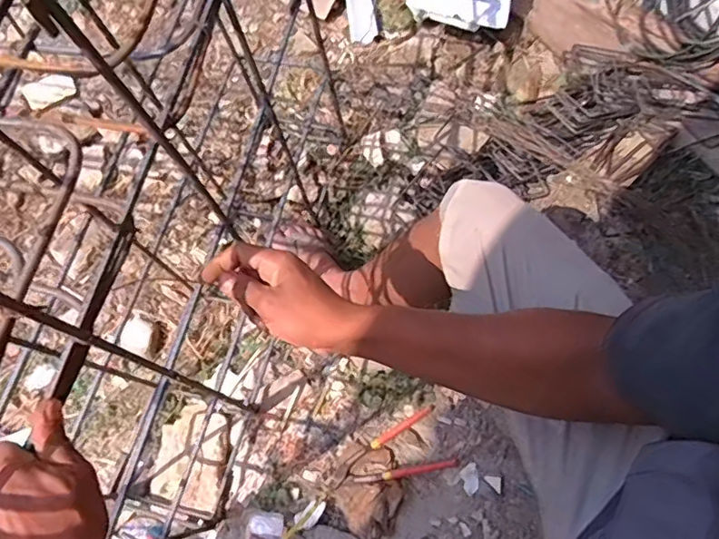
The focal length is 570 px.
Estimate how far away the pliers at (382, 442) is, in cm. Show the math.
Opposite edges: (335, 488), (453, 459)
Physical span parallel to the image plane ≈ 20.9 cm
Apparent span = √((453 - 335)² + (488 - 459)²) = 122 px
Depth = focal length × physical span / apparent span = 570 × 20.9 / 122 = 97.6 cm
